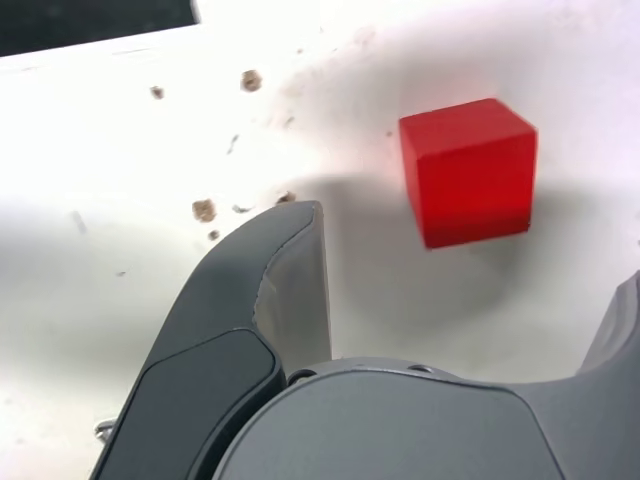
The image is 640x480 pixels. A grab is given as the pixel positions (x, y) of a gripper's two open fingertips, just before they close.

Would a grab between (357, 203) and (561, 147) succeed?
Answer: Yes

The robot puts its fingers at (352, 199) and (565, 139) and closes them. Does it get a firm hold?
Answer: Yes

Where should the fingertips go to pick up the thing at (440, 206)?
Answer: [[350, 171], [562, 162]]

